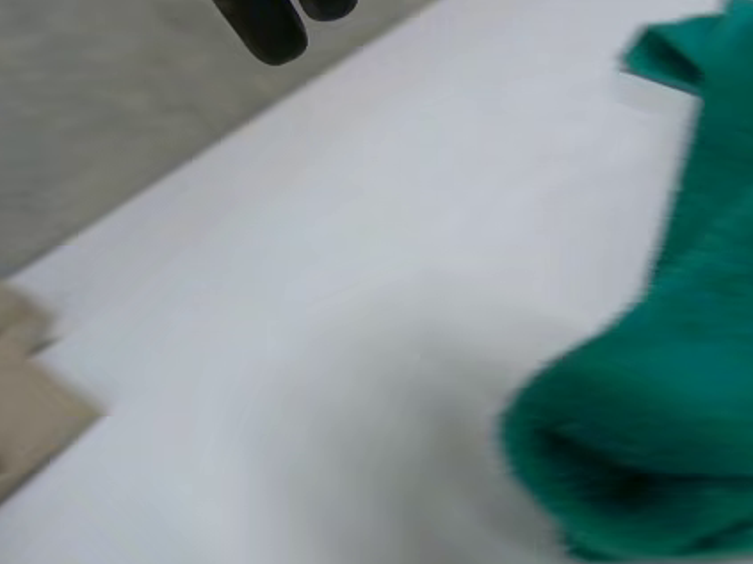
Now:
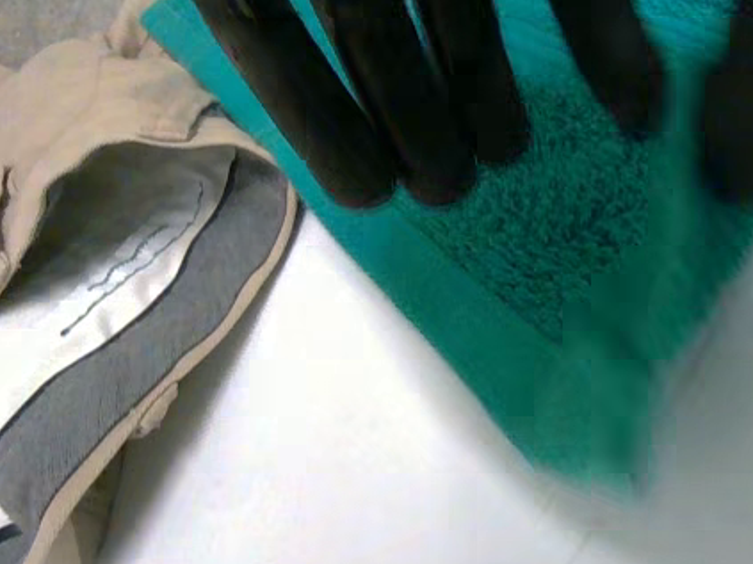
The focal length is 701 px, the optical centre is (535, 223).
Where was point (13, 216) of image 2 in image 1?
out of view
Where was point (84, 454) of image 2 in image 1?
out of view
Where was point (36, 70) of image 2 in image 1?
out of view
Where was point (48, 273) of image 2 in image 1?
out of view
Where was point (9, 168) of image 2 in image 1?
out of view
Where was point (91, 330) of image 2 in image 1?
out of view
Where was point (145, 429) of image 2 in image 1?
out of view
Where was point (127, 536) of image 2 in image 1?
out of view
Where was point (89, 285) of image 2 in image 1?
out of view
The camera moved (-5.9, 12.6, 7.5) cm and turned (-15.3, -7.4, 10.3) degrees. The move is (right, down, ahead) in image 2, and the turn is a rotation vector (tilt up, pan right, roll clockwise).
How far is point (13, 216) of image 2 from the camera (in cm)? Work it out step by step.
Same point in image 1: out of view, so can't triangulate
Estimated depth ≈ 21.5 cm
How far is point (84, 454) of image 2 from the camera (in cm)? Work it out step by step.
Same point in image 1: out of view, so can't triangulate
Estimated depth ≈ 16.2 cm
